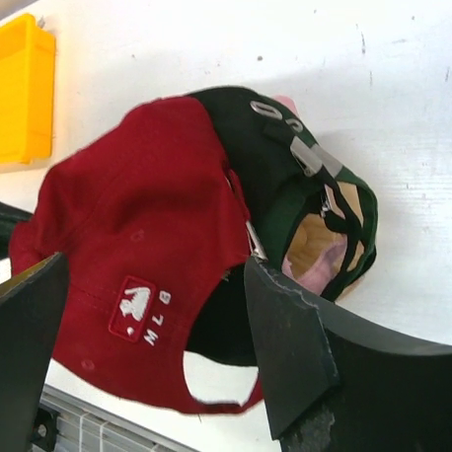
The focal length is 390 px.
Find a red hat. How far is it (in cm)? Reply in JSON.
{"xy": [142, 210], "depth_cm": 19.7}
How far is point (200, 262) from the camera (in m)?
0.192
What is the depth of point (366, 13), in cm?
38.7
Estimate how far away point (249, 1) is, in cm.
46.5
